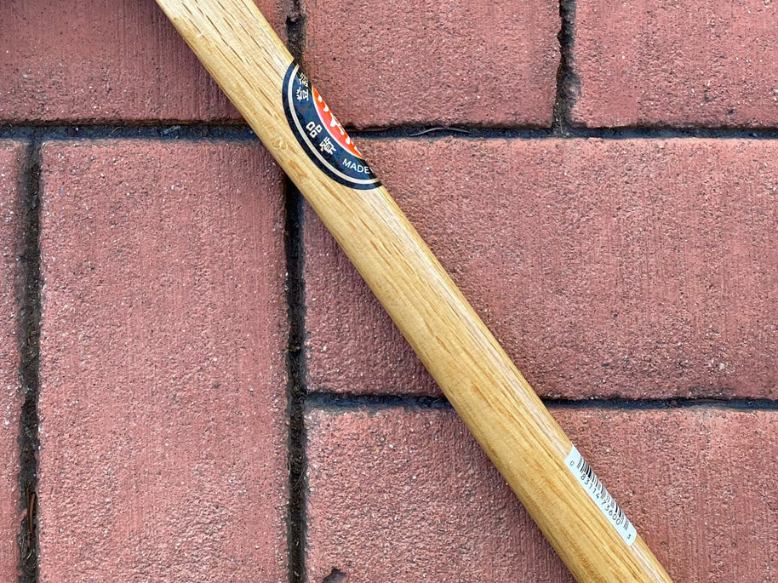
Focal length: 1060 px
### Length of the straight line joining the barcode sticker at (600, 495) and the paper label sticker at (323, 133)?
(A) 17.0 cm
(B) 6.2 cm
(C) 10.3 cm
(A) 17.0 cm

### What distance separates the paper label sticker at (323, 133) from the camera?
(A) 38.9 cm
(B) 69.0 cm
(A) 38.9 cm

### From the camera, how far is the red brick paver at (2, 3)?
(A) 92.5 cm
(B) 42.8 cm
(B) 42.8 cm

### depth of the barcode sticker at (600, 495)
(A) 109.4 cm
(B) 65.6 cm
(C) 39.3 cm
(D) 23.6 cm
(C) 39.3 cm

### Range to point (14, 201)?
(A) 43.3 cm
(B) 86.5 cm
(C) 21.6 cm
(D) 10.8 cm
(A) 43.3 cm

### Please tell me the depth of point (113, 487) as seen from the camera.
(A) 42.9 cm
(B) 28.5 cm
(A) 42.9 cm

